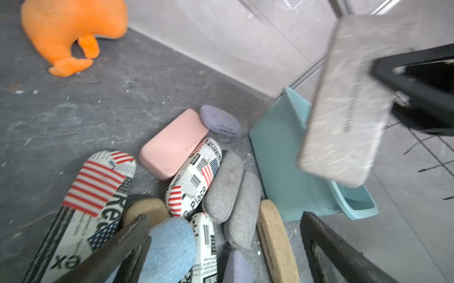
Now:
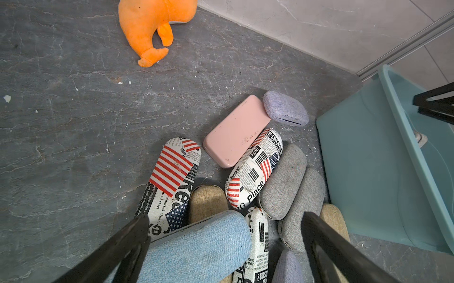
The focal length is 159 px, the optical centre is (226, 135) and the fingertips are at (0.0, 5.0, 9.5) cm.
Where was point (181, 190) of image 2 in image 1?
[111, 207]
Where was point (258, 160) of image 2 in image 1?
[200, 166]
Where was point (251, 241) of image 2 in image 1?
[196, 245]
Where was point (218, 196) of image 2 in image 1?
[157, 208]
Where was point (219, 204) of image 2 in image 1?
[159, 216]
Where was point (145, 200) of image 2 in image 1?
[56, 227]
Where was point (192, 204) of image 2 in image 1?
[125, 221]
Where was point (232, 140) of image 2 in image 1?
[172, 149]
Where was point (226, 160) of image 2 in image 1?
[166, 169]
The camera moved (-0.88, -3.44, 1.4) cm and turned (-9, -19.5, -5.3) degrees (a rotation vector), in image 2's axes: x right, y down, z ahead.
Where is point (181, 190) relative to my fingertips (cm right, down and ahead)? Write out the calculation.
Match in image 1: (111, 207)
Lens distortion: small
Without the rotation = (111, 207) rotated by (9, 19.5, 5.3) degrees = (179, 164)
Shift in y = 164 - 190 = -26 px
Pixels from centre = 164 - 135 = 29 px
Depth = (focal length * move down - pixels from centre * move ahead) / shift = (159 * (-3.44) - 29 * 1.4) / (-26) = (-546.96 - 40.6) / (-26) = -587.56 / (-26) = 22.6 cm
Right of the camera: about -6.3 cm
Down from the camera: about 7.4 cm
Offset = (right, down, depth) - fingertips = (-6.3, 7.4, 22.6) - (0.0, 5.0, 9.5) = (-6.3, 2.4, 13.1) cm
Is that point where the fingertips would close? no
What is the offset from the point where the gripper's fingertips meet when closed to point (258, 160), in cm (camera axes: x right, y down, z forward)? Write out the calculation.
Match in image 1: (200, 166)
Lens distortion: small
Without the rotation = (200, 166) rotated by (9, 19.5, 5.3) degrees = (253, 140)
Shift in y = 140 - 160 = -20 px
Pixels from centre = 140 - 135 = 5 px
Depth = (focal length * move down - pixels from centre * move ahead) / shift = (159 * (-3.44) - 5 * 1.4) / (-20) = (-546.96 - 7) / (-20) = -553.96 / (-20) = 27.7 cm
Right of the camera: about 5.7 cm
Down from the camera: about 4.1 cm
Offset = (right, down, depth) - fingertips = (5.7, 4.1, 27.7) - (0.0, 5.0, 9.5) = (5.7, -0.9, 18.2) cm
Is that point where the fingertips would close? no
